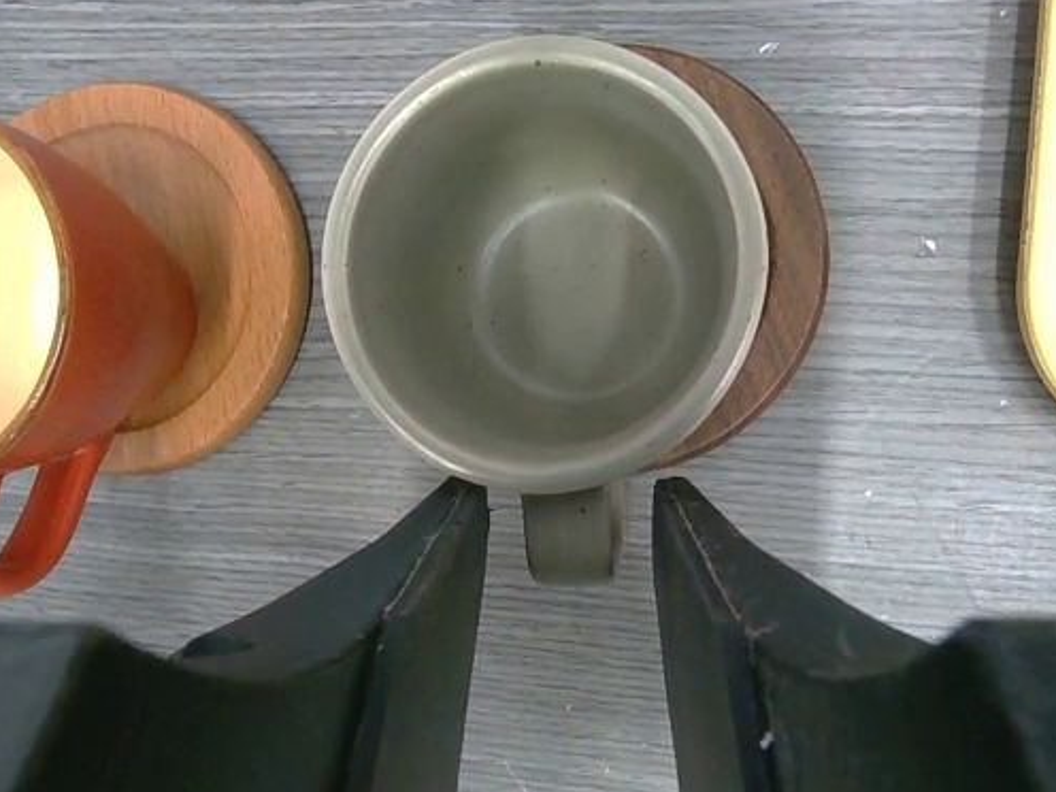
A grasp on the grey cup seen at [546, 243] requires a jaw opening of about 6.5 cm.
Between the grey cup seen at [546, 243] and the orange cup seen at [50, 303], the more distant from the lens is the grey cup.
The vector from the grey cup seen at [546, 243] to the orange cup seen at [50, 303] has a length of 8.2 cm.
